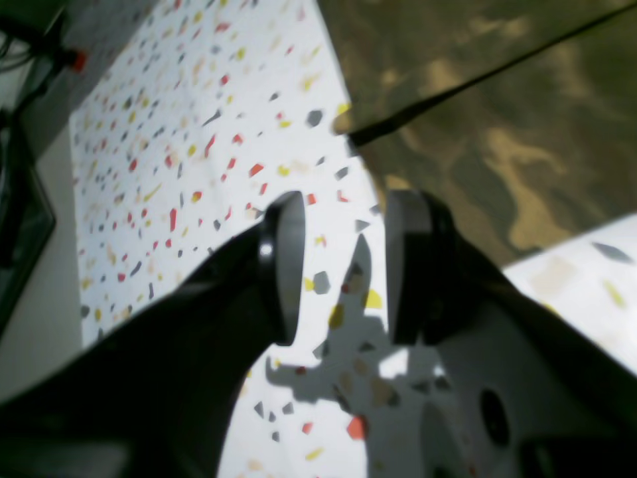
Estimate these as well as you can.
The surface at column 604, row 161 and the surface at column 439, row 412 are 133 mm apart.
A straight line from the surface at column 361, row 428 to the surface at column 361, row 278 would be 78 mm long.
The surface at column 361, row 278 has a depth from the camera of 203 mm.
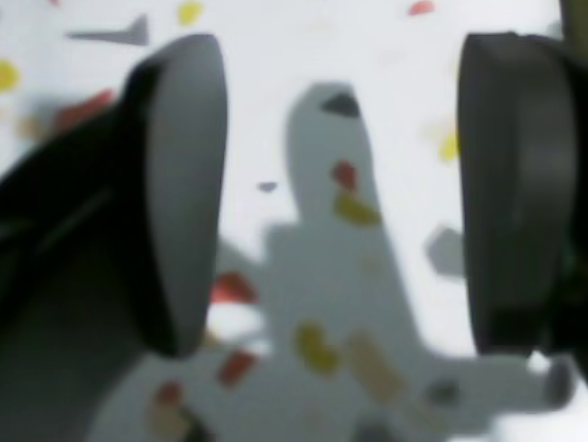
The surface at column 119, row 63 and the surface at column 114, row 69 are 3 mm apart.
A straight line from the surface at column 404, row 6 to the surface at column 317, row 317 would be 93 mm long.
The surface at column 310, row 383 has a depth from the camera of 200 mm.
